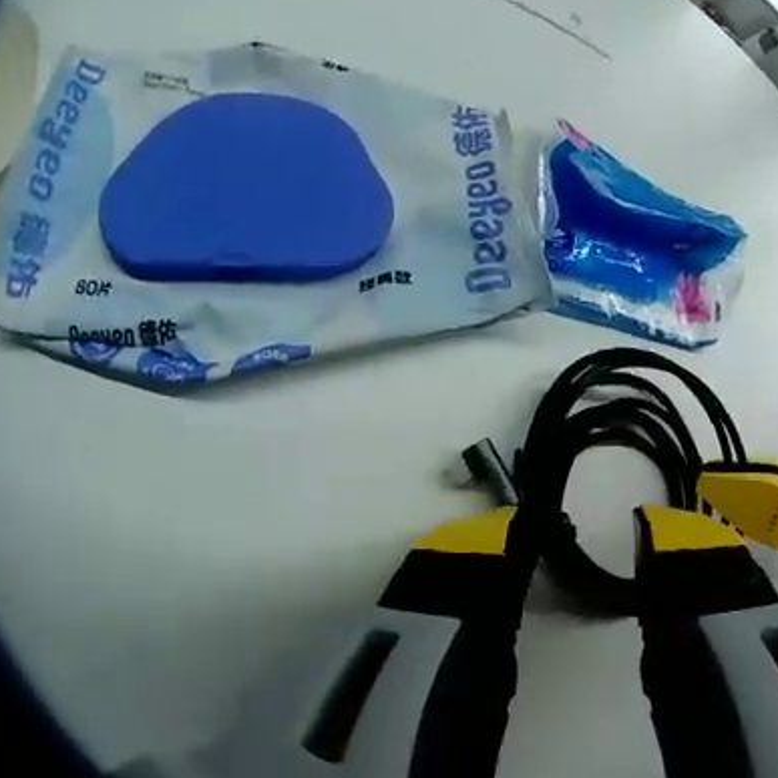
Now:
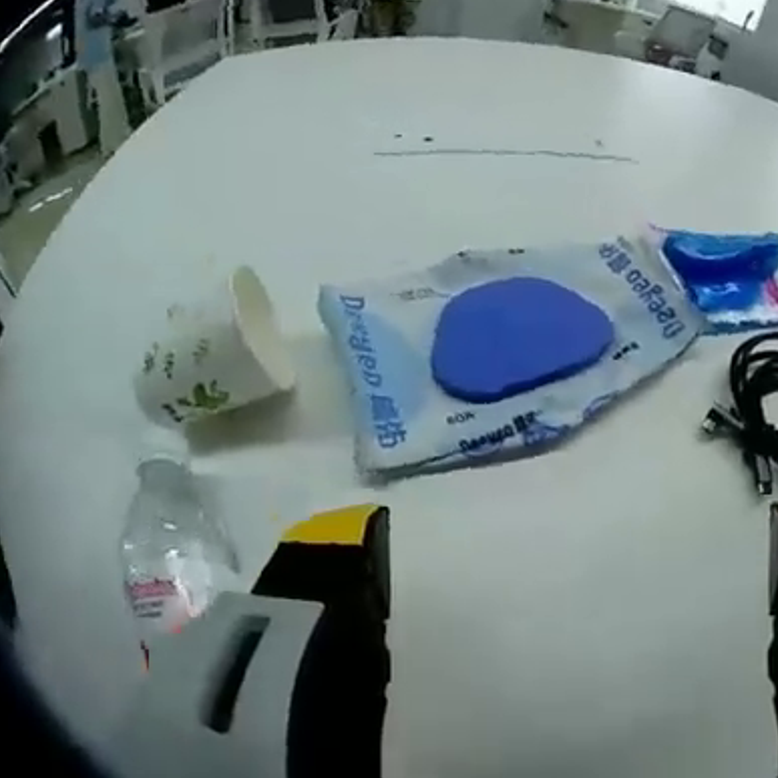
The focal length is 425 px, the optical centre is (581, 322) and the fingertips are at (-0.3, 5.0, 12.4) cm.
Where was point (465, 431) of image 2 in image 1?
[86, 312]
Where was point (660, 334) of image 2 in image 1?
[461, 279]
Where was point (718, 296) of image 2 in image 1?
[603, 263]
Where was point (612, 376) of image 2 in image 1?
[329, 315]
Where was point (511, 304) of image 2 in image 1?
[266, 136]
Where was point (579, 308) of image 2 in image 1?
[361, 184]
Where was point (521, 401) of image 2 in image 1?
[179, 296]
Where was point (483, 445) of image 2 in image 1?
[95, 345]
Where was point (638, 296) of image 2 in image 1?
[467, 203]
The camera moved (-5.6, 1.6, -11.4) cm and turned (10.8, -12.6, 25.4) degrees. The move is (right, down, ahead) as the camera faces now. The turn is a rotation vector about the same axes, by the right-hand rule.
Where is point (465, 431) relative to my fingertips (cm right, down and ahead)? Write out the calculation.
In image 1: (86, 312)
Lens distortion: too large to triangulate
Depth ≈ 19.2 cm
Right of the camera ≈ -5.5 cm
Down from the camera ≈ 5.2 cm
Offset = (right, down, depth) − fingertips = (-5.5, 5.2, 19.2) − (-0.3, 5.0, 12.4) = (-5.2, 0.2, 6.8) cm
Would closing now pinch that exact spot? no
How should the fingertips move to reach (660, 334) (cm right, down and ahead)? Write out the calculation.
In image 1: (461, 279)
Lens distortion: small
Without the rotation = (461, 279) rotated by (-10.8, 12.6, -25.4) degrees = (565, 391)
Parallax in x = 565 − 660 = -95 px
Pixels from centre = 565 − 581 = -16 px
Depth = (focal length × move right − pixels from centre × move ahead) ÷ parallax = (425 × (-5.6) − (-16) × (-11.4)) ÷ (-95) = (-2380 − 182.4) ÷ (-95) = -2562.4 ÷ (-95) = 27.0 cm
Right of the camera = (x − centre x) × depth ÷ focal length = (660 − 581) × 27.0 ÷ 425 = 5.0 cm
Down from the camera = (y − centre y) × depth ÷ focal length = (334 − 322) × 27.0 ÷ 425 = 0.8 cm
Offset = (right, down, depth) − fingertips = (5.0, 0.8, 27.0) − (-0.3, 5.0, 12.4) = (5.3, -4.2, 14.6) cm
Would closing now pinch that exact spot? no
